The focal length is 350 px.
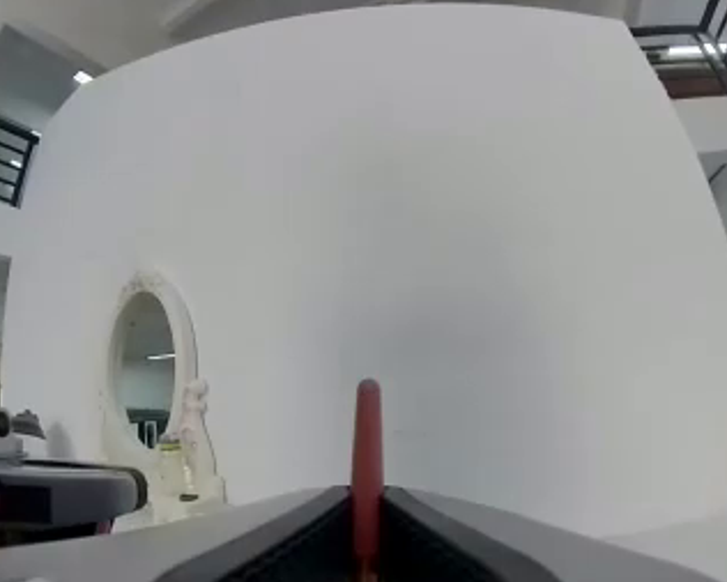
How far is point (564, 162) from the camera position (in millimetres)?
720

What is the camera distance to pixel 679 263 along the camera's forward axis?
57.8 centimetres

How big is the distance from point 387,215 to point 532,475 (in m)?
0.686

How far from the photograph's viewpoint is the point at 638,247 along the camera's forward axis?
2.037 ft

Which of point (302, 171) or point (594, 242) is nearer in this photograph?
point (594, 242)

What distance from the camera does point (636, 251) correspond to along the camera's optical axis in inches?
24.42

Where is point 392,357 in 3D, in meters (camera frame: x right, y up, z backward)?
(0.066, -0.153, -0.783)

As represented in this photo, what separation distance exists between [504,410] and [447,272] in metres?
0.329

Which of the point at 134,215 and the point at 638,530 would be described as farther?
the point at 134,215

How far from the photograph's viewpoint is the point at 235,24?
4.258 meters

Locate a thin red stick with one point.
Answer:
(366, 442)

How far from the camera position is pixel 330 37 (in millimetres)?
1109

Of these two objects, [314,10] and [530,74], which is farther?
[314,10]

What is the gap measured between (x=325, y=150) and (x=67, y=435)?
1.772 meters

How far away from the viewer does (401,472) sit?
2.338ft

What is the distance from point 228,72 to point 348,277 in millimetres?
1113

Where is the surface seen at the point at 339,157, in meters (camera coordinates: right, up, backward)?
(-0.069, 0.381, -0.967)

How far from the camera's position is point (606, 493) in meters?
0.536
